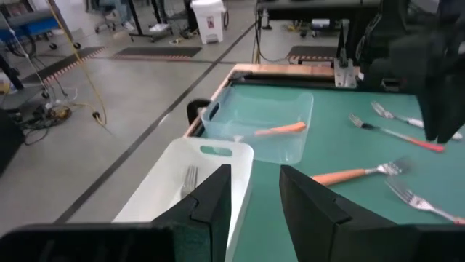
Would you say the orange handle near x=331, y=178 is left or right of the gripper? Right.
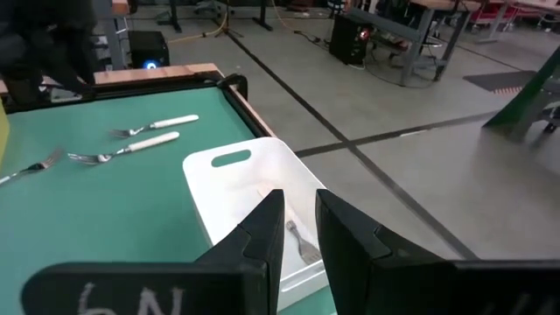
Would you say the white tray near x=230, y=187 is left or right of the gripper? Left.
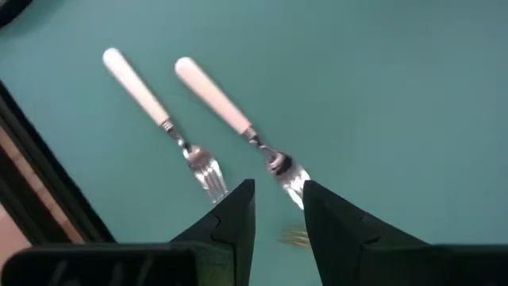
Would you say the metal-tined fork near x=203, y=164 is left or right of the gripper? Left.
